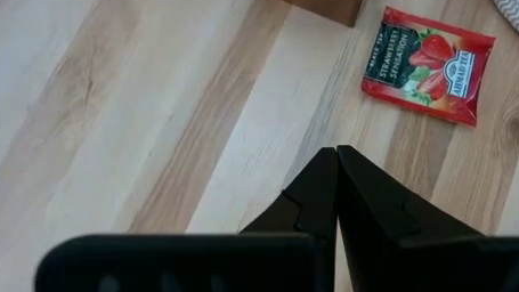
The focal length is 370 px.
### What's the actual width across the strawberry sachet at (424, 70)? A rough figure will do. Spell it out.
seven centimetres

